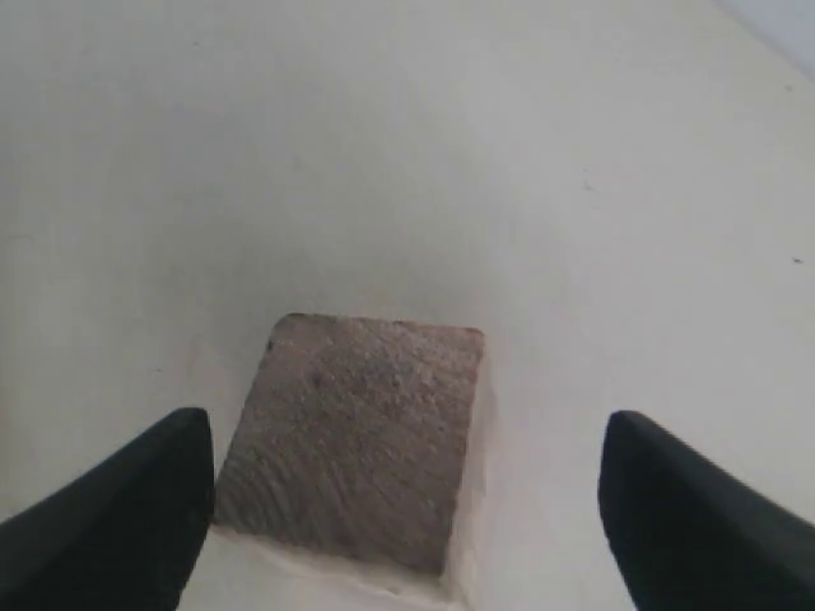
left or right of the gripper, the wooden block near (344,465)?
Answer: I'm going with left.
